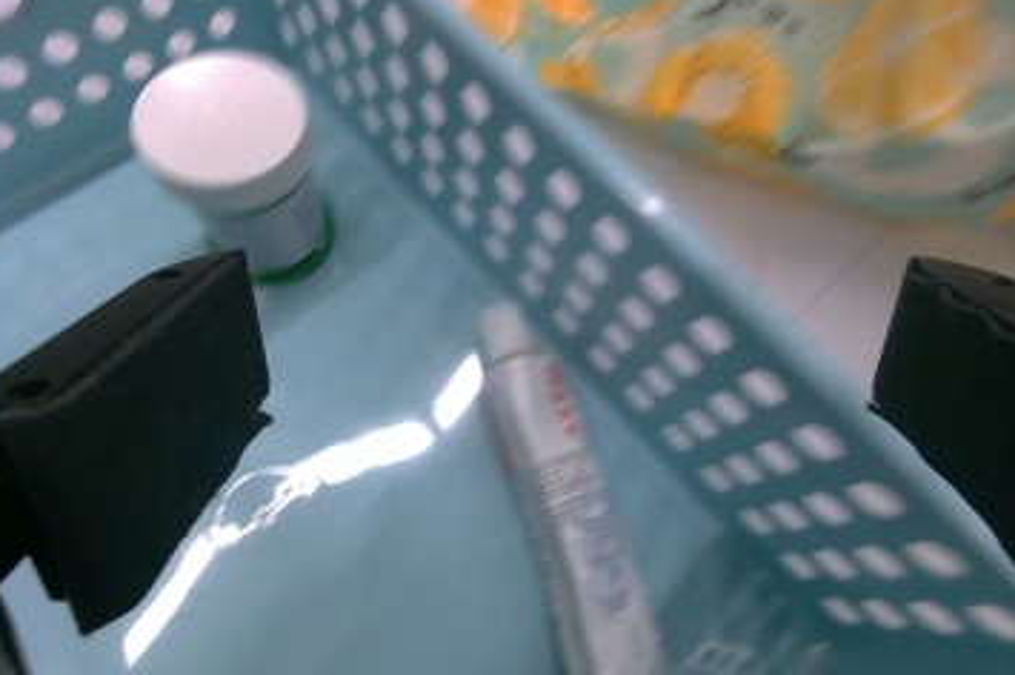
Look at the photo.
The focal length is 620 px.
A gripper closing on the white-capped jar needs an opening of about 37 mm.
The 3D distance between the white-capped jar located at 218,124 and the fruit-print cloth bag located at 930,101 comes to 183 mm.
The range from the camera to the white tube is 155 mm.
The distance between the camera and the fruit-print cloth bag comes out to 163 mm.
